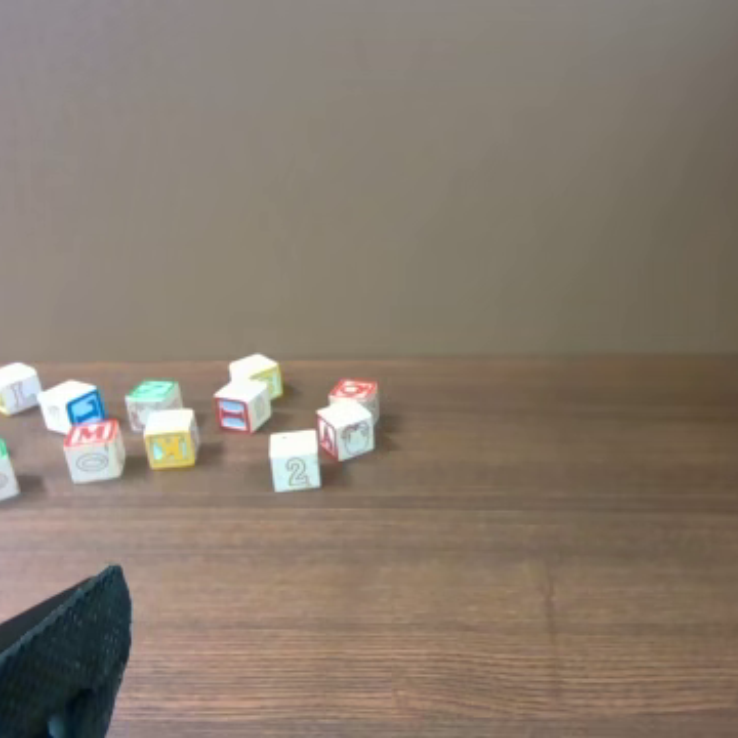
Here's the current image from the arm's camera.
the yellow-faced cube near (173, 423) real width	3 cm
